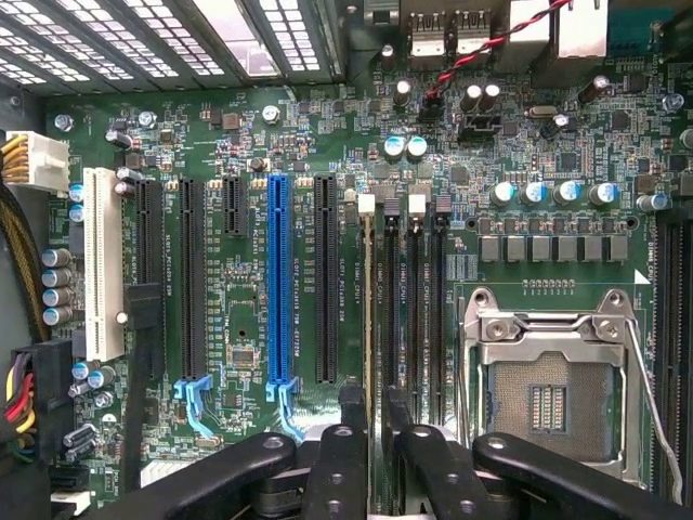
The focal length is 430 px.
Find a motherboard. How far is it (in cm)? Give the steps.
Pixel: (336, 238)
Edge pixels: (70, 297), (655, 280)
Size in the image = √((655 - 70)² + (297 - 280)²) = 585 px
True size ≈ 26.4 cm
Distance = focal length · true size / size in the image = 430 · 26.4 / 585 = 19.4 cm
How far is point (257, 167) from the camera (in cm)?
18.9
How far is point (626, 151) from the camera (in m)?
0.18
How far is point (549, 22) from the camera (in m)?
0.15
